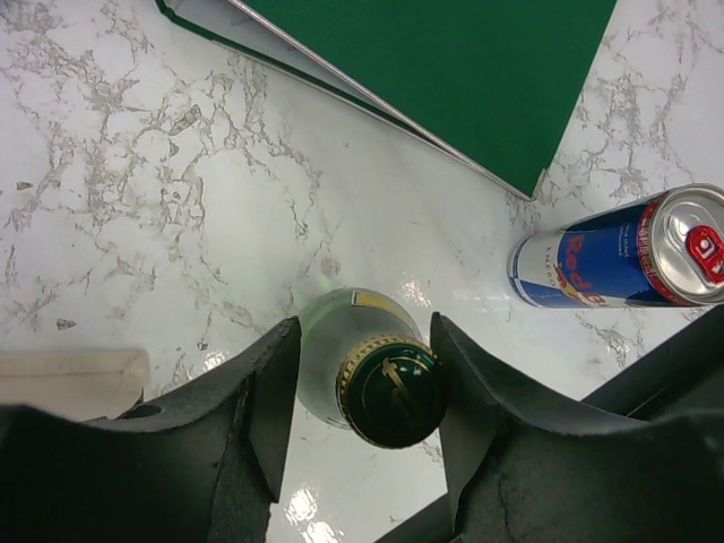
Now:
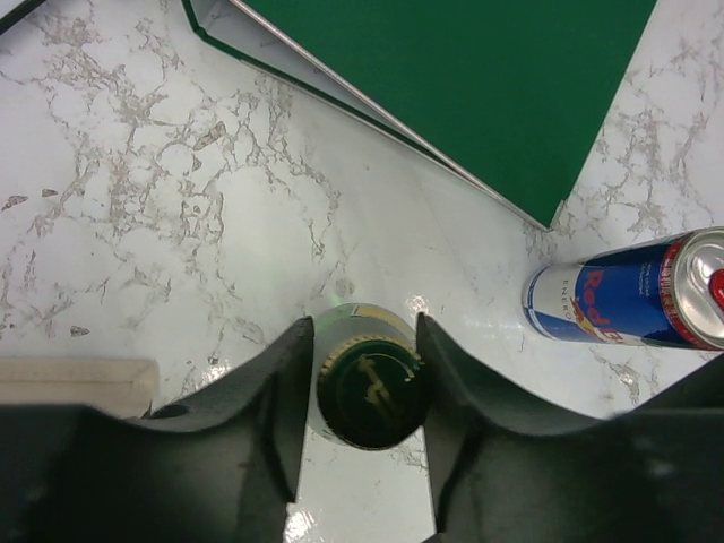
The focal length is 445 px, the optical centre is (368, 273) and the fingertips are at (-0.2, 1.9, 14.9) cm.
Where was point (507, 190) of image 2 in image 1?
[489, 162]
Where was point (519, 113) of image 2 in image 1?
[498, 84]
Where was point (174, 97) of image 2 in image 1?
[146, 82]
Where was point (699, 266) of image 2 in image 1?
[676, 224]
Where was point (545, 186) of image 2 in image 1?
[527, 156]
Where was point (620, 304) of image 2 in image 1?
[601, 267]
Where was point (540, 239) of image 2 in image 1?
[523, 209]
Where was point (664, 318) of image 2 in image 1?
[644, 277]
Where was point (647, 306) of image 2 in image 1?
[627, 266]
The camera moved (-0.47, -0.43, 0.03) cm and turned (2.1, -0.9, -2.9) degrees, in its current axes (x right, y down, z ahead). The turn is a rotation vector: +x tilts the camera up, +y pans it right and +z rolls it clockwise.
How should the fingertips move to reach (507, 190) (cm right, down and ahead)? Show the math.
Same point in image 1: (489, 162)
Lens distortion: small
With the camera's turn undone = (489, 162) rotated by (-2.1, 0.9, 2.9) degrees = (501, 185)
Disparity in x = 501 - 507 = -6 px, too small to triangulate
Depth ≈ 30.1 cm
Right of the camera = (x - centre x) × depth / focal length = (507 - 368) × 30.1 / 445 = 9.4 cm
Down from the camera = (y - centre y) × depth / focal length = (190 - 273) × 30.1 / 445 = -5.6 cm
From the fingertips = (right, down, depth) - fingertips = (9.4, -5.6, 30.1) - (-0.2, 1.9, 14.9) = (9.6, -7.5, 15.2) cm
Between the fingers? no
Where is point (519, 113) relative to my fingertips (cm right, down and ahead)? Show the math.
Same point in image 1: (498, 84)
Lens distortion: small
With the camera's turn undone = (498, 84) rotated by (-2.1, 0.9, 2.9) degrees = (513, 109)
Disparity in x = 513 - 519 = -6 px, too small to triangulate
Depth ≈ 30.4 cm
Right of the camera = (x - centre x) × depth / focal length = (519 - 368) × 30.4 / 445 = 10.3 cm
Down from the camera = (y - centre y) × depth / focal length = (113 - 273) × 30.4 / 445 = -10.9 cm
From the fingertips = (right, down, depth) - fingertips = (10.3, -10.9, 30.4) - (-0.2, 1.9, 14.9) = (10.5, -12.8, 15.5) cm
Between the fingers? no
